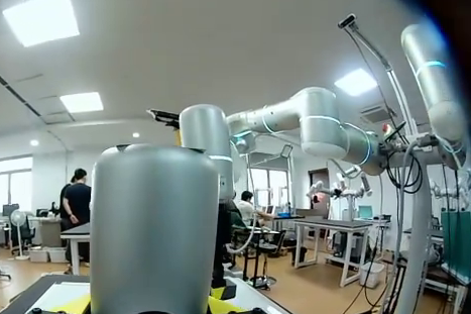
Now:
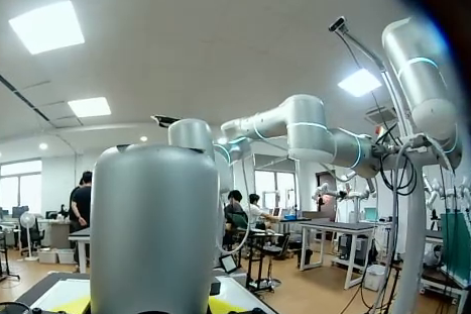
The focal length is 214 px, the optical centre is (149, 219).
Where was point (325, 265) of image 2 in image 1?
[319, 262]
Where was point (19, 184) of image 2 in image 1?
[9, 181]
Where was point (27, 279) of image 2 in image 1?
[18, 278]
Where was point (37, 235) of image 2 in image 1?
[28, 234]
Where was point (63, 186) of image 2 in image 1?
[53, 183]
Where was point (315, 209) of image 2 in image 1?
[308, 207]
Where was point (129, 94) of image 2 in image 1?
[123, 89]
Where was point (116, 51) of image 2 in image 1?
[111, 45]
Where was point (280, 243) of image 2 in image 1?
[276, 241]
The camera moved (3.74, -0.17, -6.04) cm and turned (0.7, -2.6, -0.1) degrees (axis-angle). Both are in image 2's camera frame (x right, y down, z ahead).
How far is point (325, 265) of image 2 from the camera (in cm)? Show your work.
In image 1: (319, 262)
Lens distortion: too large to triangulate
Estimated depth ≈ 269.8 cm
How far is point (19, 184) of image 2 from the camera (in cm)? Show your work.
In image 1: (9, 181)
Lens distortion: too large to triangulate
Estimated depth ≈ 526.8 cm
